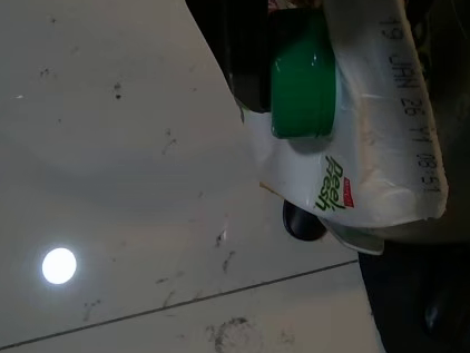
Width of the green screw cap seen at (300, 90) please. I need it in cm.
about 1.2 centimetres
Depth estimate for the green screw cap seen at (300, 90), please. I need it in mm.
about 84 millimetres
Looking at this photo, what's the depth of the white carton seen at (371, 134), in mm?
about 85 millimetres
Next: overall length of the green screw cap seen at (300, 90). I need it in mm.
about 25 millimetres
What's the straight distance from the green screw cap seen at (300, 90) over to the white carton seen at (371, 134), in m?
about 0.016 metres
